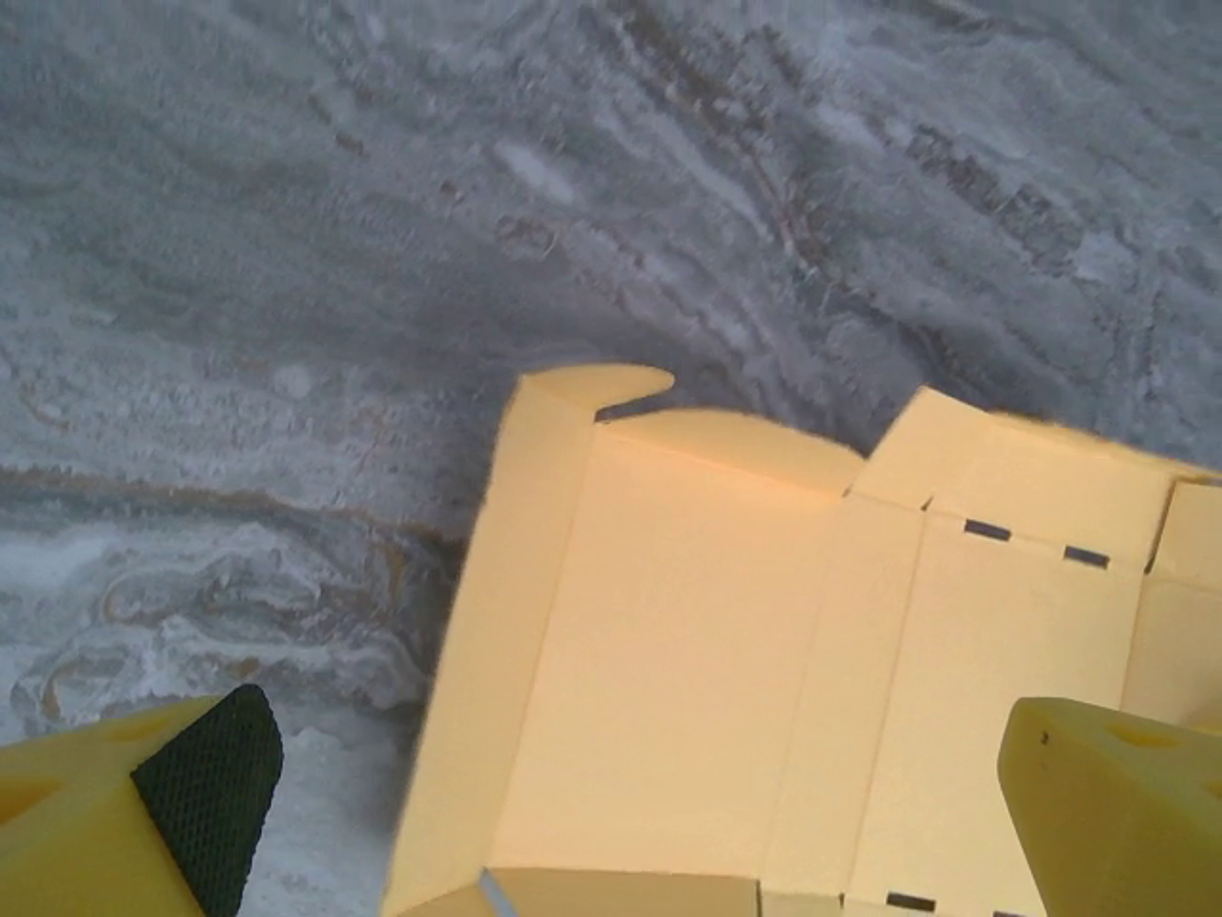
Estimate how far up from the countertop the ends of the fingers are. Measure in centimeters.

15.4 centimetres.

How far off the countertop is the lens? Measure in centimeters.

24.2 centimetres.

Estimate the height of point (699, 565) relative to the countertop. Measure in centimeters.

1.7 centimetres.

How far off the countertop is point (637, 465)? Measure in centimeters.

2.1 centimetres.

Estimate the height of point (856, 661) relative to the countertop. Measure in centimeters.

1.8 centimetres.

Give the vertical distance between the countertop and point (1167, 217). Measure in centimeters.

0.0 centimetres.

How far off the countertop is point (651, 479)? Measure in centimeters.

2.0 centimetres.

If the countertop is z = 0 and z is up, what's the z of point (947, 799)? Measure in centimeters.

1.6 centimetres.

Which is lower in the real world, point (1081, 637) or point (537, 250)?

Point (537, 250).

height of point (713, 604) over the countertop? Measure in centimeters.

1.5 centimetres.

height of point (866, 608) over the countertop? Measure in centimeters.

2.1 centimetres.

